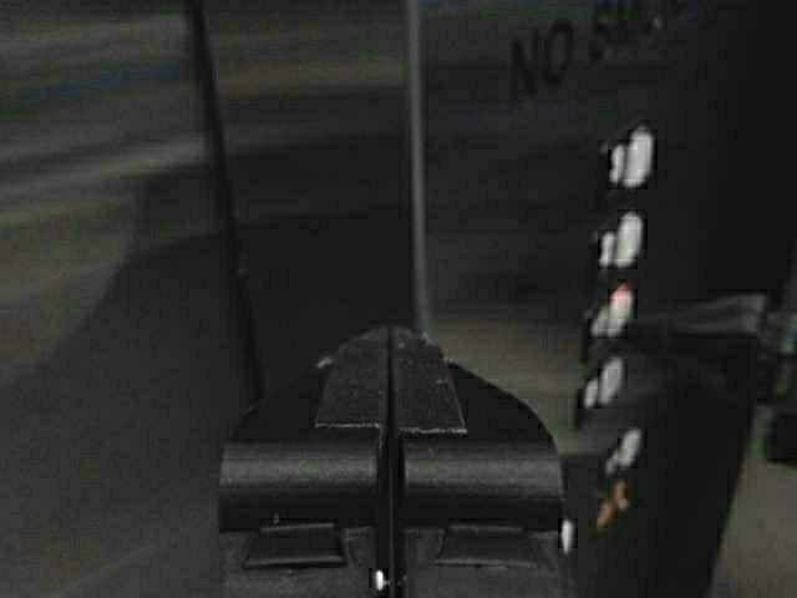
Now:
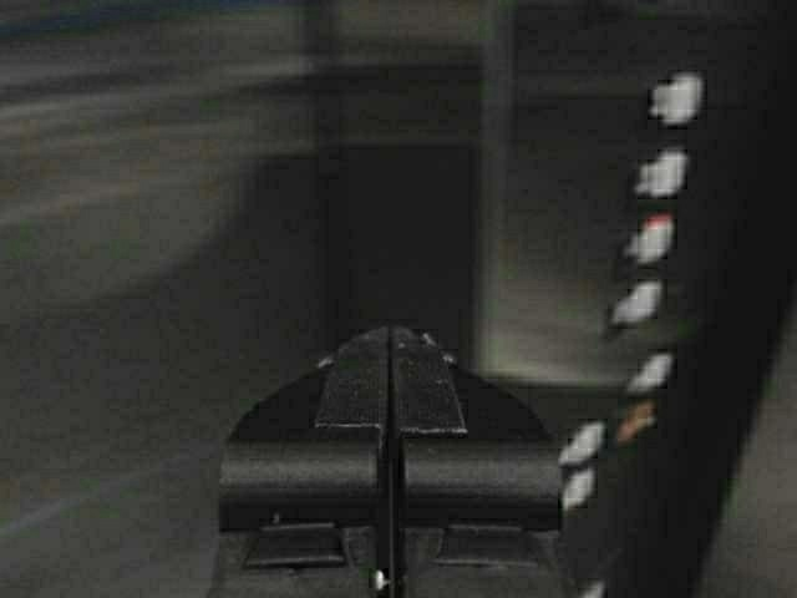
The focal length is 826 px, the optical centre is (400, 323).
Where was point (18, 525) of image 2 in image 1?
out of view
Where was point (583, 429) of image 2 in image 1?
hidden
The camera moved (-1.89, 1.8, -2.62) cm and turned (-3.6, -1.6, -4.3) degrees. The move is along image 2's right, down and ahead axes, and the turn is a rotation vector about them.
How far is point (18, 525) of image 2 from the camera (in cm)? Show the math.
Match in image 1: out of view, so can't triangulate
Depth by eye ≈ 31.1 cm
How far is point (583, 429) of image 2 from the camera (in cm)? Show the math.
Match in image 1: hidden, so can't triangulate
Depth by eye ≈ 45.9 cm
